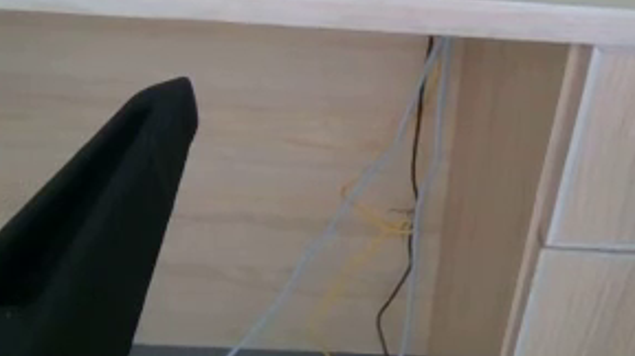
Seen from the camera, the surface at (550, 262) lies at a depth of four hundred seven millimetres.
Measured from the camera, the surface at (497, 343) is four hundred ninety-three millimetres away.
The surface at (80, 302) is at a depth of ninety-two millimetres.
Along the camera's viewing axis, the surface at (598, 31) is three hundred one millimetres out.
When the surface at (394, 161) and the surface at (262, 242) are compared by distance to the camera, the closer is the surface at (394, 161).
The distance between the lens and the surface at (376, 159) is nine hundred fifty millimetres.
Straight-line distance, the surface at (598, 31) to the surface at (497, 343): two hundred sixty-two millimetres.
